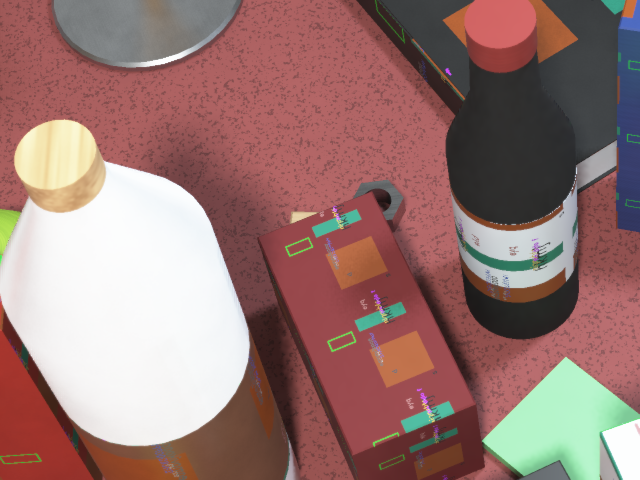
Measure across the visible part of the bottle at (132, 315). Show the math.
Actual size ≈ 8.5 cm
Opposite edges: (30, 353), (230, 280)
Size in the image = √((230 - 30)² + (353 - 280)²) = 213 px
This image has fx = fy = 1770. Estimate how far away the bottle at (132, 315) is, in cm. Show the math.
Distance from the camera = focal length · actual size / size in the image = 1770 · 8.5 / 213 = 70.6 cm
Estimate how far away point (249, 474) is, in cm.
80.8
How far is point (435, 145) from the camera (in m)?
0.990
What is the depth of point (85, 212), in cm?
64.4
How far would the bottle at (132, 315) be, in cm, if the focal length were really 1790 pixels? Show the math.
Distance from the camera = focal length · actual size / size in the image = 1790 · 8.5 / 213 = 71.4 cm
